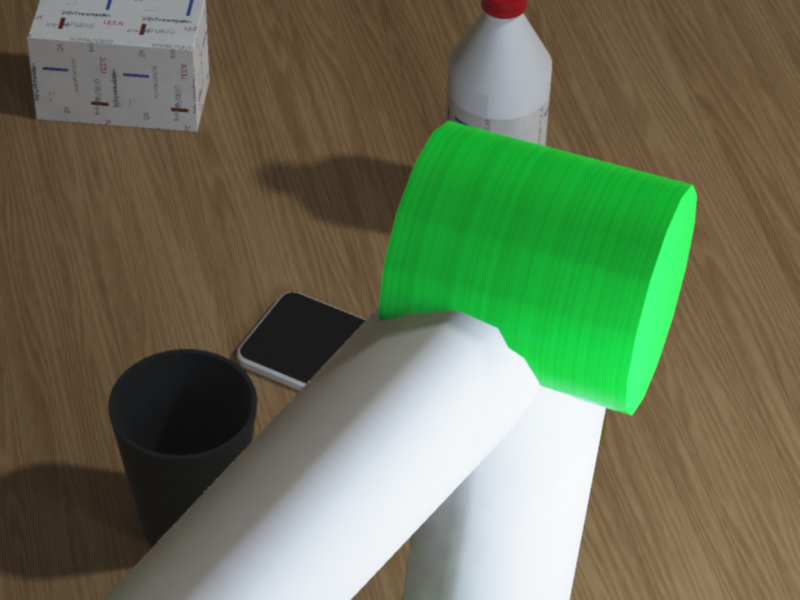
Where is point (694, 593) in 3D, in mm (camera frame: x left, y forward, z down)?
(-179, 1419, 179)

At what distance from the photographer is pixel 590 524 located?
1.455 meters

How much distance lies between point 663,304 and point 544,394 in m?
0.067

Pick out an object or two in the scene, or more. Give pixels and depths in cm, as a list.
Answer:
- cup (179, 422): 143.5 cm

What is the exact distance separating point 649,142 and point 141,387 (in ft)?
1.597

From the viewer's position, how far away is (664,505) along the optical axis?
1467mm

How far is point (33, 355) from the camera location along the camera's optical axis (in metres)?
1.547

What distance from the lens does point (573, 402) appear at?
1035 mm

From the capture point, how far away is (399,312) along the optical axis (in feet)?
3.324

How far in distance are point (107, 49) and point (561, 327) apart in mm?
750

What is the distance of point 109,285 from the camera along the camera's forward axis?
5.231 ft

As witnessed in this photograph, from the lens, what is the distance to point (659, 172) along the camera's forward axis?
1687 millimetres

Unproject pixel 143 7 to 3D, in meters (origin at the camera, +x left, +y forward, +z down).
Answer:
(0.185, 1.684, -0.211)

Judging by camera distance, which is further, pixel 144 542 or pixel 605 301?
pixel 144 542

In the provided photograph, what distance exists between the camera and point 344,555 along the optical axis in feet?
3.320

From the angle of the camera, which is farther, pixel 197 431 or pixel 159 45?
pixel 159 45

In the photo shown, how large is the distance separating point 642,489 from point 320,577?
50.1cm

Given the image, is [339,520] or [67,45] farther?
[67,45]
